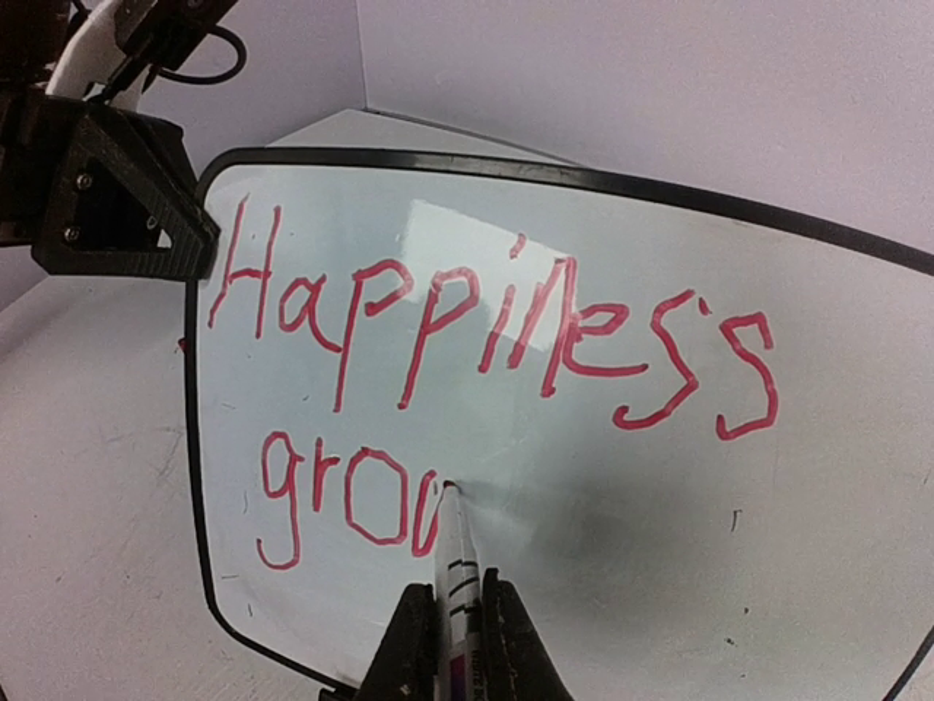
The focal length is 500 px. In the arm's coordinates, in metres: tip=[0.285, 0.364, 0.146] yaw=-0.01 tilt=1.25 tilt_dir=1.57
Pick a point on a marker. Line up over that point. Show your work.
Marker: pixel (461, 682)
Going straight down, the gripper lands at: (469, 689)
Error right in the image ~ -0.001 m
Error up in the image ~ -0.020 m
Image right, in the arm's axes = (cos(yaw), sin(yaw)) = (cos(-0.01), sin(-0.01)) = (1.000, -0.010)
Image up, in the arm's axes = (-sin(yaw), cos(yaw)) = (0.010, 1.000)
Move = error right * image right + error up * image up = -0.001 * (1.000, -0.010) + (-0.020) * (0.010, 1.000) = (-0.001, -0.020) m
New position = tip + move = (0.285, 0.364) + (-0.001, -0.020) = (0.284, 0.344) m
Distance to move = sqrt((-0.001)**2 + (-0.020)**2) = 0.02002 m
Already lined up (within 0.02 m)? 0.02002 >= 0.02, so no
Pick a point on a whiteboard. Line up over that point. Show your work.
Whiteboard: pixel (669, 383)
Going straight down, the gripper lands at: (469, 689)
Error right in the image ~ 0.053 m
Error up in the image ~ 0.050 m
Image right, in the arm's axes = (cos(yaw), sin(yaw)) = (cos(-0.01), sin(-0.01)) = (1.000, -0.010)
Image up, in the arm's axes = (-sin(yaw), cos(yaw)) = (0.010, 1.000)
Move = error right * image right + error up * image up = 0.053 * (1.000, -0.010) + 0.050 * (0.010, 1.000) = (0.053, 0.049) m
New position = tip + move = (0.285, 0.364) + (0.053, 0.049) = (0.338, 0.413) m
Distance to move = sqrt(0.053**2 + 0.049**2) = 0.072 m
Already lined up (within 0.02 m)? 0.072 >= 0.02, so no
